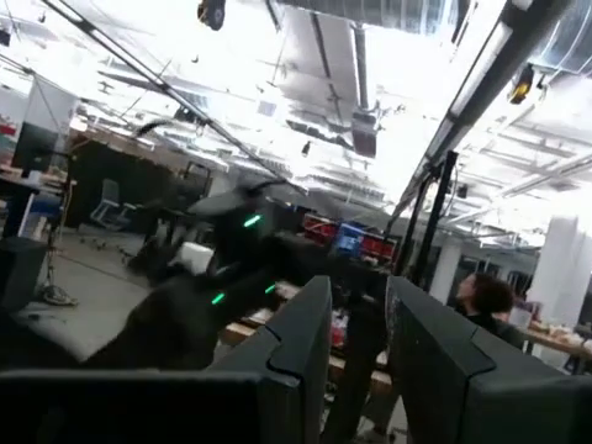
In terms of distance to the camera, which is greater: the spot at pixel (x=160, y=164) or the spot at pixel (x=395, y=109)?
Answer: the spot at pixel (x=160, y=164)
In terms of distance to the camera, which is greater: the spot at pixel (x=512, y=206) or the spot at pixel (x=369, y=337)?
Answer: the spot at pixel (x=512, y=206)
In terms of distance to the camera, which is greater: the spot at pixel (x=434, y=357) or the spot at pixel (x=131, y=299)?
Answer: the spot at pixel (x=131, y=299)
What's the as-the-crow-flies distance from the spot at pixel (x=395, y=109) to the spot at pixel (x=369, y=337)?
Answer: 13.5 ft
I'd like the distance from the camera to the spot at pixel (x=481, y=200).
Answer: 17.1 ft
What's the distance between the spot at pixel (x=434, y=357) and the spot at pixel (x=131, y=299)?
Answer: 15.8 ft
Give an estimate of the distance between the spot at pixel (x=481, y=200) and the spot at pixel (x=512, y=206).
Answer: 1.3 ft
